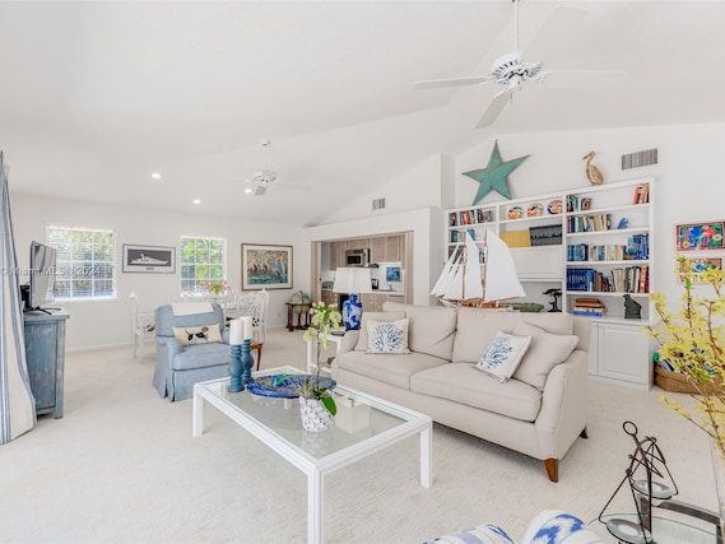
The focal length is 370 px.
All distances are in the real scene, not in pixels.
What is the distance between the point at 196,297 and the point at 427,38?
539 cm

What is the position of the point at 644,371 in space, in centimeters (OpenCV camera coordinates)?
(300, 106, 407)

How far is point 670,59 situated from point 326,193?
481 cm

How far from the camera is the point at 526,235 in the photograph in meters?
5.23

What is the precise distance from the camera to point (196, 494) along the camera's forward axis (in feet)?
6.58

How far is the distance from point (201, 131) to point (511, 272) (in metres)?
3.50

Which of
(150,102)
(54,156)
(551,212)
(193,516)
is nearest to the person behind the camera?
(193,516)

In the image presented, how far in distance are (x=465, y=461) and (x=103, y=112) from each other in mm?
3997

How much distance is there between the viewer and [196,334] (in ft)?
12.6

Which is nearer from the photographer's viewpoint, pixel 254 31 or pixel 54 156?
pixel 254 31

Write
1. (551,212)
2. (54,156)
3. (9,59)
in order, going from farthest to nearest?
(551,212), (54,156), (9,59)

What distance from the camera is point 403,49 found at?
2945 millimetres

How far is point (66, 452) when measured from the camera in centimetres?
241

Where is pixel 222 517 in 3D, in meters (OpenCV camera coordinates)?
(-0.72, 1.25, 1.83)

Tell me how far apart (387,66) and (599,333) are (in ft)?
12.3

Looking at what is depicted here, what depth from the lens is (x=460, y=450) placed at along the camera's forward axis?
2615 mm

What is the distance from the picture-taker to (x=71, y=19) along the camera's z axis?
198 cm

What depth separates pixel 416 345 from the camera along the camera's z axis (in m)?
3.50

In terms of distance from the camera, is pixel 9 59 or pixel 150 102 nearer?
pixel 9 59

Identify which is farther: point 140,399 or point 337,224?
point 337,224

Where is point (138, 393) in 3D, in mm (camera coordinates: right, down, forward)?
(-2284, 1229, 3609)

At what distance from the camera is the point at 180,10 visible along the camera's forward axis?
2.06 meters

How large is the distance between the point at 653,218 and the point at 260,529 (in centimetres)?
479
